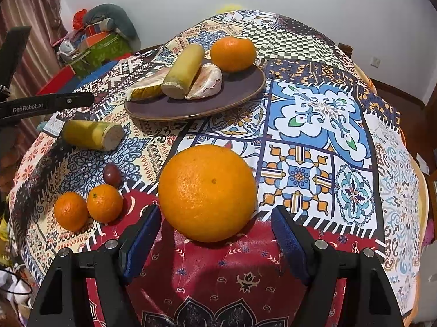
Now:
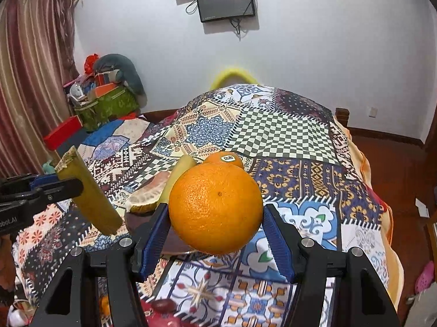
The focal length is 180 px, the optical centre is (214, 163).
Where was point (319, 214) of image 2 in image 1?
[339, 98]
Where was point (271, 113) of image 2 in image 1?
[275, 30]
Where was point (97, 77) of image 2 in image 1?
[87, 29]
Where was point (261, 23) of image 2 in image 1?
out of view
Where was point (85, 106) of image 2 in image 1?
[77, 58]
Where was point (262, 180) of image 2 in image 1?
[275, 69]
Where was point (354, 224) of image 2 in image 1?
[375, 115]
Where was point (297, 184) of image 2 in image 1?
[311, 75]
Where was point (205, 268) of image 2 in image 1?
[224, 138]
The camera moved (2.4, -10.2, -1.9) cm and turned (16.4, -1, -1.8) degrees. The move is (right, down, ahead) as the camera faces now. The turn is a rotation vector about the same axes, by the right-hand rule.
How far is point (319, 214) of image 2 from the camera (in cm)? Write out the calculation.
In image 1: (339, 98)
Lens distortion: too large to triangulate
Estimated depth ≈ 22.5 cm
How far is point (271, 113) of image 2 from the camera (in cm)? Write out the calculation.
In image 1: (275, 30)
Lens distortion: too large to triangulate
Estimated depth ≈ 48.7 cm
